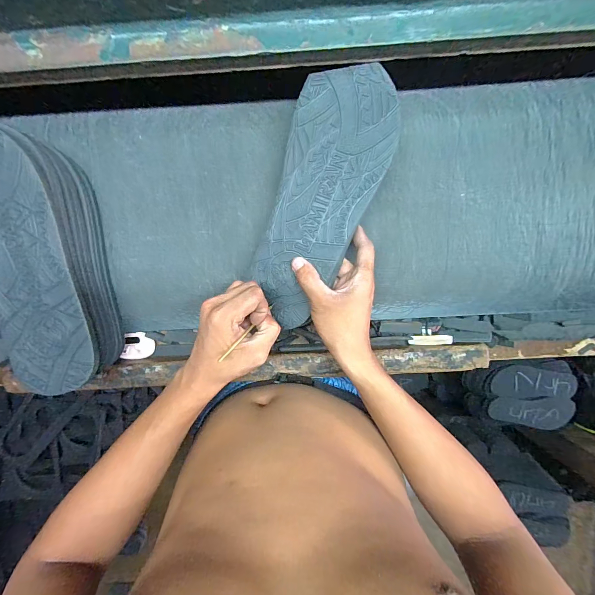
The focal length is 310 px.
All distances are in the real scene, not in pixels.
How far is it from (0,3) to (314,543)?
486 millimetres

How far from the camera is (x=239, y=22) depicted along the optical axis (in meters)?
0.284

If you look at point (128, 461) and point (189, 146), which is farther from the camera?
point (189, 146)

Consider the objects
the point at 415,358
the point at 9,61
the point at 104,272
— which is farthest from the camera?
the point at 415,358

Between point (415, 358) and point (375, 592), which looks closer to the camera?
point (375, 592)

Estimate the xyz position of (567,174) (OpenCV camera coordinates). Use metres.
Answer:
(0.330, -0.151, 0.403)

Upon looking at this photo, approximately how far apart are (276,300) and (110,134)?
295 mm

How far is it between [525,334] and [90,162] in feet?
2.087

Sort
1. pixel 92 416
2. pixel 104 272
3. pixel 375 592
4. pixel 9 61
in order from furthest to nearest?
pixel 92 416 > pixel 104 272 > pixel 9 61 > pixel 375 592

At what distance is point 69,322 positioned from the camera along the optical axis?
323mm

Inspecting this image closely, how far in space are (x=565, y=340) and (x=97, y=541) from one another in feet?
2.104

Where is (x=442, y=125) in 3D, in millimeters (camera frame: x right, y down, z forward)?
(175, -209, 392)

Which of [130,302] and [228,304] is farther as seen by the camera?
[130,302]

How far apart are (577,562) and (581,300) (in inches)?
76.39

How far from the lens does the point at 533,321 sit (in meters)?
0.448

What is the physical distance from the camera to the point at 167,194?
394 millimetres

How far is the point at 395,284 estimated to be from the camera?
414 mm

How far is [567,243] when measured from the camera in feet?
1.353

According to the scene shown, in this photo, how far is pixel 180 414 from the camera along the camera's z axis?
321mm

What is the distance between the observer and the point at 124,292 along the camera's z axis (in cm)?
40.2

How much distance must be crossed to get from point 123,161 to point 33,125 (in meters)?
0.112

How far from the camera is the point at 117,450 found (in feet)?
1.056

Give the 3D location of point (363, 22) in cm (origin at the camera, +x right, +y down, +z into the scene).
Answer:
(5.8, -24.7, 28.8)
